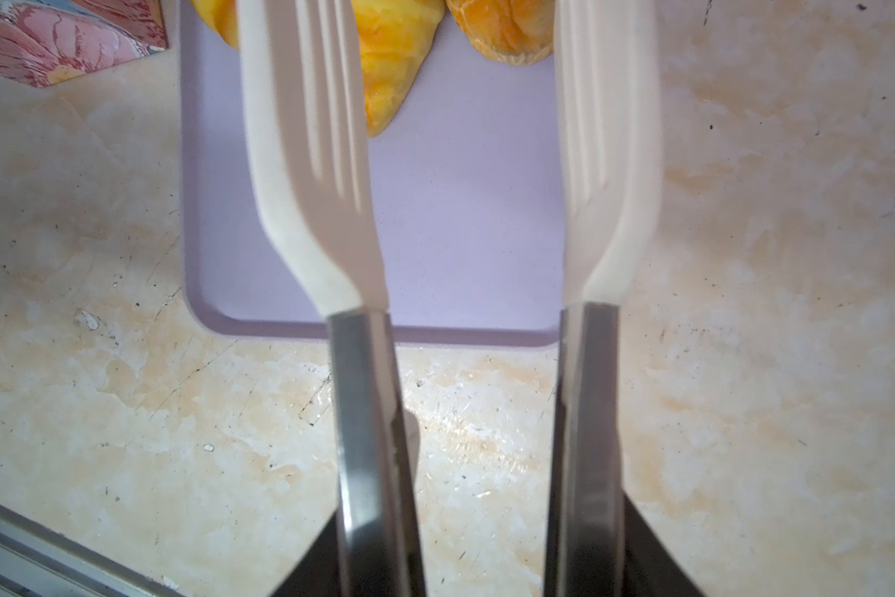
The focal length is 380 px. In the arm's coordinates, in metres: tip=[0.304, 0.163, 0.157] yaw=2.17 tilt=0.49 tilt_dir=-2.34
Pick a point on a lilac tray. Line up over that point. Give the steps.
Lilac tray: at (465, 157)
Spot straight below the gripper: (499, 344)
Error right in the image ≈ -0.021 m
Error up in the image ≈ 0.110 m
Image right, in the arm's axes = (cos(yaw), sin(yaw)) = (cos(2.17), sin(2.17)) = (-0.564, 0.826)
Image up, in the arm's axes = (-sin(yaw), cos(yaw)) = (-0.826, -0.564)
Move = error right × image right + error up × image up = -0.021 × (-0.564, 0.826) + 0.110 × (-0.826, -0.564) = (-0.079, -0.079) m
Target = tip + move = (0.304, 0.163) + (-0.079, -0.079) = (0.225, 0.084) m
Distance to move = √((-0.079)² + (-0.079)²) = 0.112 m
Already lined up (within 0.02 m)? 0.112 ≥ 0.02, so no
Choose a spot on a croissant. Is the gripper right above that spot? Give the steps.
Croissant: at (398, 4)
Spot straight below the gripper: (499, 344)
Error right in the image ≈ -0.050 m
Error up in the image ≈ 0.176 m
Image right, in the arm's axes = (cos(yaw), sin(yaw)) = (cos(2.17), sin(2.17)) = (-0.564, 0.826)
Image up, in the arm's axes = (-sin(yaw), cos(yaw)) = (-0.826, -0.564)
Move = error right × image right + error up × image up = -0.050 × (-0.564, 0.826) + 0.176 × (-0.826, -0.564) = (-0.117, -0.141) m
Target = tip + move = (0.304, 0.163) + (-0.117, -0.141) = (0.187, 0.022) m
Distance to move = √((-0.117)² + (-0.141)²) = 0.183 m
Lined up (within 0.02 m)? 0.183 ≥ 0.02, so no
